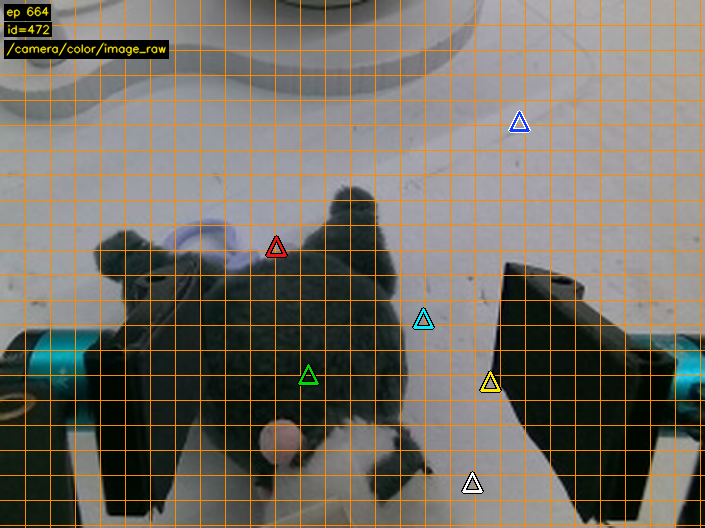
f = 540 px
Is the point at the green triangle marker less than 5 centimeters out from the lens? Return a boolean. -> false
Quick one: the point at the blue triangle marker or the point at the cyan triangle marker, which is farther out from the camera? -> Of the pair the point at the cyan triangle marker and the point at the blue triangle marker, the one farther out is the point at the blue triangle marker.
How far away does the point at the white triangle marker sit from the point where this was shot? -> From the viewpoint of this photo, the point at the white triangle marker is 16.7 centimeters away.
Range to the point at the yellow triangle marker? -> The point at the yellow triangle marker has a depth from the camera of 18.4 centimeters.
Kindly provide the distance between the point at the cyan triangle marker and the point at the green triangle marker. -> A string stretched from the point at the cyan triangle marker to the point at the green triangle marker would measure 7.8 centimeters.
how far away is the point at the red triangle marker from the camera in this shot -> The depth of the point at the red triangle marker is 20.3 centimeters.
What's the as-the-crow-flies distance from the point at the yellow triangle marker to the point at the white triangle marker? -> The distance of the point at the yellow triangle marker from the point at the white triangle marker is about 3.4 centimeters.
